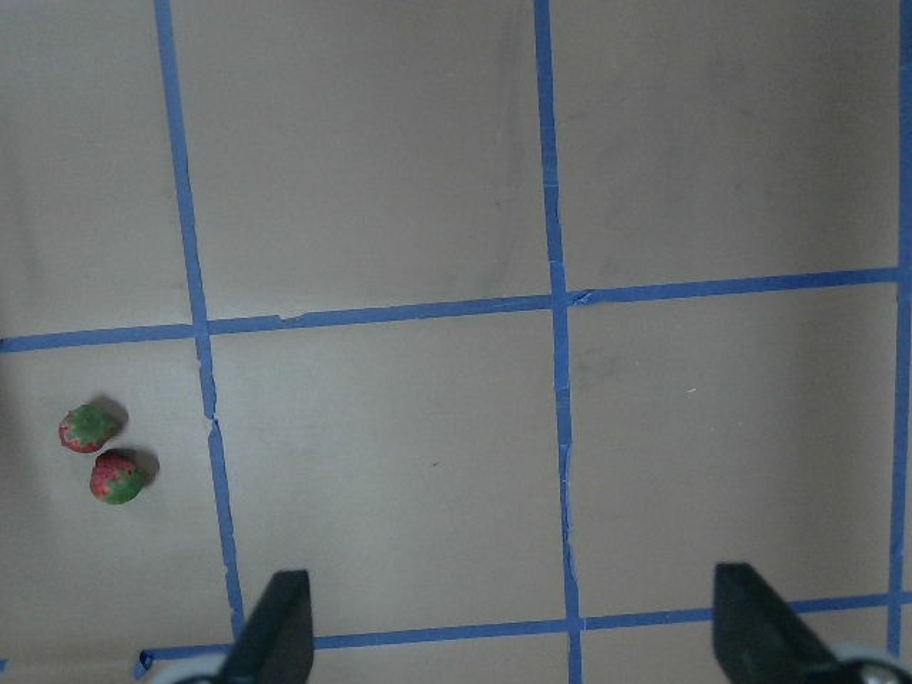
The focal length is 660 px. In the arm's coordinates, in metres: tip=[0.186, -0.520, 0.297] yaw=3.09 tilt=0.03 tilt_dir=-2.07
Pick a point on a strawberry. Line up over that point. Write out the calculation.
Strawberry: at (87, 426)
Where the gripper would land: (475, 392)
Error right in the picture ~ -0.257 m
Error up in the picture ~ -0.013 m
Picture right, in the arm's axes = (cos(yaw), sin(yaw)) = (cos(3.09), sin(3.09)) = (-0.999, 0.052)
Picture up, in the arm's axes = (-sin(yaw), cos(yaw)) = (-0.052, -0.999)
Move = error right * picture right + error up * picture up = -0.257 * (-0.999, 0.052) + (-0.013) * (-0.052, -0.999) = (0.257, 0.000) m
New position = tip + move = (0.186, -0.520) + (0.257, 0.000) = (0.443, -0.520) m
Distance to move = sqrt(0.257**2 + 0.000**2) = 0.257 m
Lined up before the move (within 0.02 m)? 0.257 >= 0.02, so no
